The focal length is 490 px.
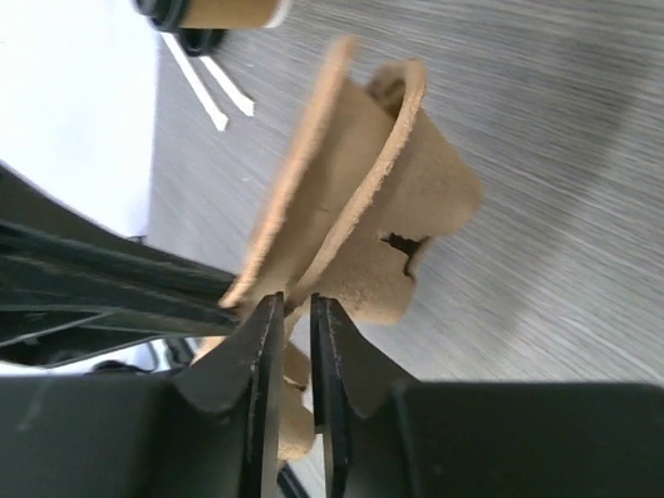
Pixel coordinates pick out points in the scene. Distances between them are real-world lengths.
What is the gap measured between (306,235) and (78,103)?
2.117 feet

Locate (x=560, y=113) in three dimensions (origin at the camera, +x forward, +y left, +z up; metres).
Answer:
(0.221, -0.101, 0.060)

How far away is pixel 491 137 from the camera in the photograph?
0.249 meters

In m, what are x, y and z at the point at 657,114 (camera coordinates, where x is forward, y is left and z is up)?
(0.191, -0.124, 0.051)

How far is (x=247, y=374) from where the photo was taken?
83 millimetres

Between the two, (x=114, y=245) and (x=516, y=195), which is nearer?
(x=114, y=245)

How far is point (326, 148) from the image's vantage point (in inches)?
4.84

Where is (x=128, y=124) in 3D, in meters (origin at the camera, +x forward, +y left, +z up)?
(0.703, 0.297, 0.182)

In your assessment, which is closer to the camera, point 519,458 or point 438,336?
point 519,458

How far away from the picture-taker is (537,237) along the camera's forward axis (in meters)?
0.236

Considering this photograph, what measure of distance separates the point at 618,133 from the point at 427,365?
16.4 cm

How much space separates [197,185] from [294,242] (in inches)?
17.74

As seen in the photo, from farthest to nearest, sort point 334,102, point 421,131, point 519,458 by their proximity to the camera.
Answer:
point 421,131 > point 334,102 > point 519,458

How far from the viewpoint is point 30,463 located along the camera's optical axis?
0.100ft

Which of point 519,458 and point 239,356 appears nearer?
point 519,458

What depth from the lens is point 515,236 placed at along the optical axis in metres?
0.245

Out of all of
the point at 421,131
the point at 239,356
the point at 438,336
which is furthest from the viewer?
the point at 438,336

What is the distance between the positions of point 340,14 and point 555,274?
0.719ft

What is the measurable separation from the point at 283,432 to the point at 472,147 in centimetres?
17.0

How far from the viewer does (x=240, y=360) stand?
9.1cm

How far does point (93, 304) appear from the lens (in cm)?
13.3

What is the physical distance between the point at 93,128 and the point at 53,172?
85 mm

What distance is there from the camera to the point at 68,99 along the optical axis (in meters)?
0.640
